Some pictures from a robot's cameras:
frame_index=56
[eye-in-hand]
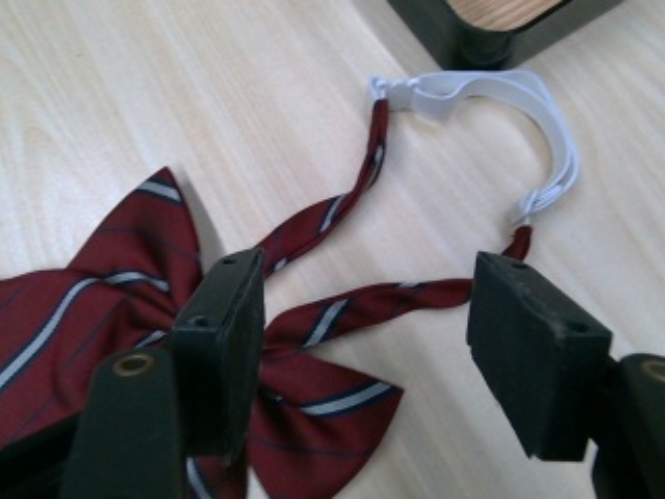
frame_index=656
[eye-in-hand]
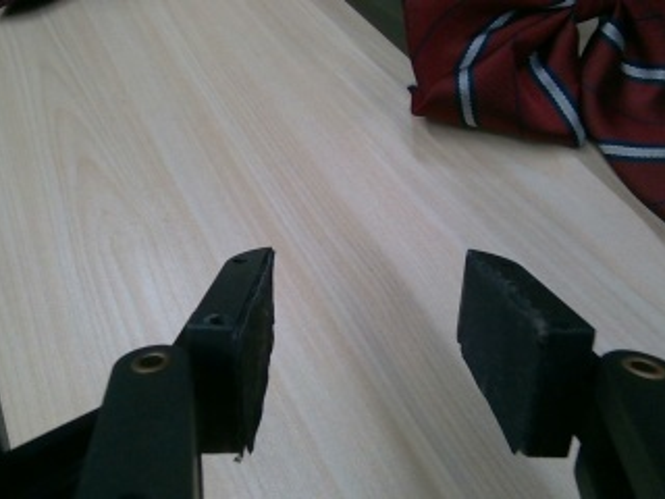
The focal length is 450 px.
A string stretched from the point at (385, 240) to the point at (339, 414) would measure 6.8 centimeters.
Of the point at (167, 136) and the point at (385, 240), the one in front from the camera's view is the point at (385, 240).
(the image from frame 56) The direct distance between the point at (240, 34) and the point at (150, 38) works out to 4.0 centimeters.
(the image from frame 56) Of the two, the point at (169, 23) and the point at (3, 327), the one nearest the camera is the point at (3, 327).
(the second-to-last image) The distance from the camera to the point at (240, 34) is 19.3 centimeters.
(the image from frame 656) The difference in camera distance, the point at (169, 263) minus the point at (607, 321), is 3.9 centimeters.
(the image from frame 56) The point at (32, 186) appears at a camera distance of 18.1 centimeters.
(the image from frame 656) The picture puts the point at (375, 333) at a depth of 16.7 centimeters.
